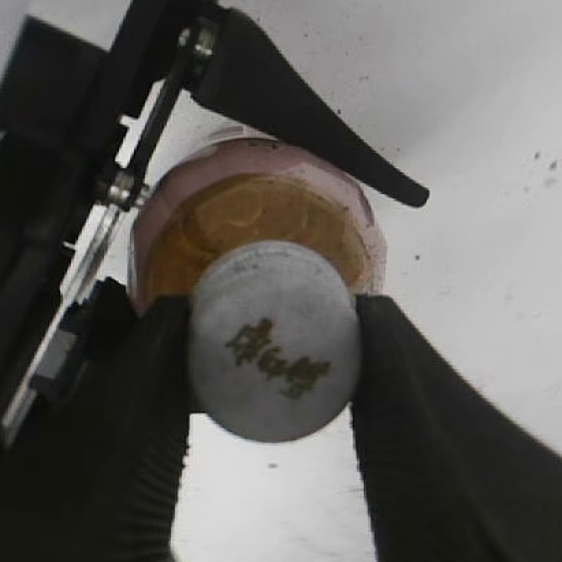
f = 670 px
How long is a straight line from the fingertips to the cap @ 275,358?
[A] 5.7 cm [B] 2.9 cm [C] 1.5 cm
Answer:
C
